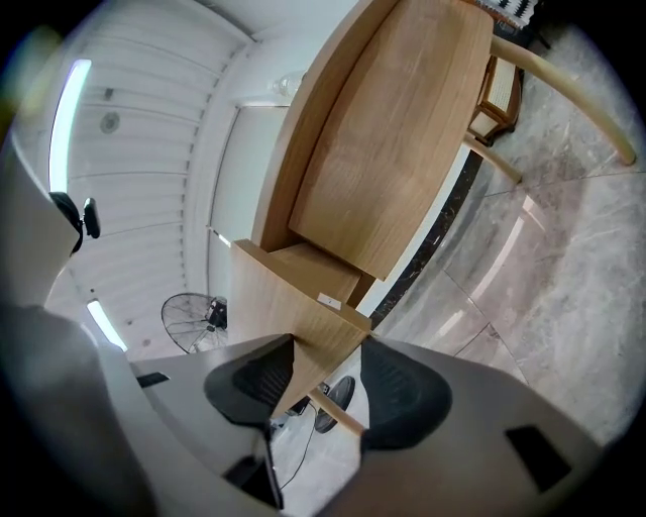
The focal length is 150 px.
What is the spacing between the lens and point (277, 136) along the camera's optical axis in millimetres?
1452

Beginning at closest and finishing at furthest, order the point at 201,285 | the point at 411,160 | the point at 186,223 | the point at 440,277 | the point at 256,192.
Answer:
1. the point at 411,160
2. the point at 440,277
3. the point at 256,192
4. the point at 186,223
5. the point at 201,285

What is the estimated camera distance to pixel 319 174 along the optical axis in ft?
0.499

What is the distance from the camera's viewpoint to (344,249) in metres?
0.168

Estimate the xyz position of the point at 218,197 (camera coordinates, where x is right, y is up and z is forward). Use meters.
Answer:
(-1.672, 0.926, 2.041)

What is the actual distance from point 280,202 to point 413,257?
1.173 m

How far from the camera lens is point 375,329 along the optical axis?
1.208 m

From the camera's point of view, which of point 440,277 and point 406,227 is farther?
point 440,277

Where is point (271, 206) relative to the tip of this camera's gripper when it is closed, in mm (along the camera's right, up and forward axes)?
(-47, 103, 39)

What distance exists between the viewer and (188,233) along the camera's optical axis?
2102mm

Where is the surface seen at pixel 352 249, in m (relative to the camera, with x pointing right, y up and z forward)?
(0.031, 0.007, 0.165)

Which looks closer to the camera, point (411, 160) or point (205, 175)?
point (411, 160)

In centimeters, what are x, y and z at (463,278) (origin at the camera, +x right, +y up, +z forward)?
(62.0, -9.9, 53.3)

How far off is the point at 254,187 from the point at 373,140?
6.462ft

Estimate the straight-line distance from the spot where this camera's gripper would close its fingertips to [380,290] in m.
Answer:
1.180

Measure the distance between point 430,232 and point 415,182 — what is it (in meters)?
1.133

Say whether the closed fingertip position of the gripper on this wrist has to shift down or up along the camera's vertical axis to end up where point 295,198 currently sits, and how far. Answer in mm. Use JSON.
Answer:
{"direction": "up", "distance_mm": 119}

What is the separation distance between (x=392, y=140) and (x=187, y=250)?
10.877 feet

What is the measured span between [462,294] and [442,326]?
0.506ft

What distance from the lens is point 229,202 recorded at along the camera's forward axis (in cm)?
194.6

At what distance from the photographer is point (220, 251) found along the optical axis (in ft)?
7.484

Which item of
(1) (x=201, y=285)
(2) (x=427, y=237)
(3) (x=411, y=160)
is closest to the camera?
(3) (x=411, y=160)

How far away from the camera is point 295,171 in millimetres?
144

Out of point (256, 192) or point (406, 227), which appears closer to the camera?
point (406, 227)

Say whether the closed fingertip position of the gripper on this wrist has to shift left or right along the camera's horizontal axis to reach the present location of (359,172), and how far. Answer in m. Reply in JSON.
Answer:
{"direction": "right", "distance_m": 0.042}

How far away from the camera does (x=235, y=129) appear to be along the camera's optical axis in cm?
166.8

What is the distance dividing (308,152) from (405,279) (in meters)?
1.175
